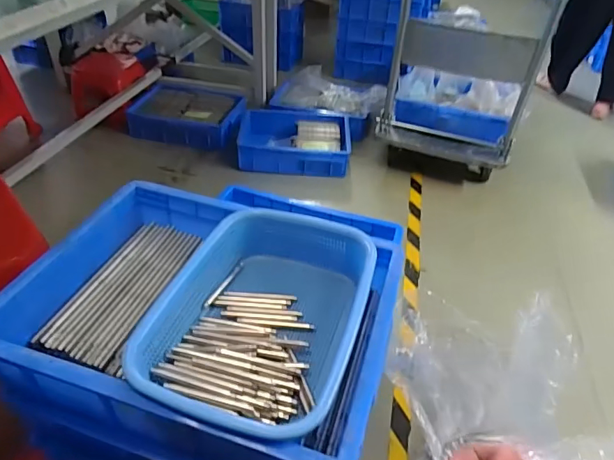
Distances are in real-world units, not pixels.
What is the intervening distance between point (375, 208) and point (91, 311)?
3.485 ft

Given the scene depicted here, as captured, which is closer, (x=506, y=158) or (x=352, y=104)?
(x=506, y=158)

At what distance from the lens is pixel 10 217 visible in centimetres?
68.7

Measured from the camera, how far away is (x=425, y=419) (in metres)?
0.868

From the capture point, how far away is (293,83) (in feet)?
6.440

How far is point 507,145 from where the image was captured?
1.459 m

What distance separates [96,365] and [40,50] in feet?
7.369

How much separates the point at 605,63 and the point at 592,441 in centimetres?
192.5

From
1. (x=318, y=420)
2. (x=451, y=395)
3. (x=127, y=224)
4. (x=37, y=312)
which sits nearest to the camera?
(x=318, y=420)

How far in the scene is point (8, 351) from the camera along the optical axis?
44.2cm

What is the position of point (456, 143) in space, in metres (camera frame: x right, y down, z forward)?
(0.513, -0.298, 1.559)

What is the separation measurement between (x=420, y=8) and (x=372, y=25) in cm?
22.3

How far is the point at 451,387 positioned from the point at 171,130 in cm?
132.0

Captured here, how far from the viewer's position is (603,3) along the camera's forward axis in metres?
1.909

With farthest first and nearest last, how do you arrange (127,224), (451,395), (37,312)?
1. (451,395)
2. (127,224)
3. (37,312)

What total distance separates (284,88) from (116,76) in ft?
2.210

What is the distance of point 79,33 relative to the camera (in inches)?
79.03

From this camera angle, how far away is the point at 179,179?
1539mm

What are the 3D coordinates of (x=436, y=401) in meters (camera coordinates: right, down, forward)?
(0.252, 0.333, 0.885)

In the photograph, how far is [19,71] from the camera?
216.6cm

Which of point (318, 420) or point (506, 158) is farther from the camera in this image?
point (506, 158)

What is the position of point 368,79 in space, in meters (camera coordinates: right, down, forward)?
(0.271, -0.660, 1.996)

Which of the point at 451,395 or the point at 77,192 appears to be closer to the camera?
the point at 451,395
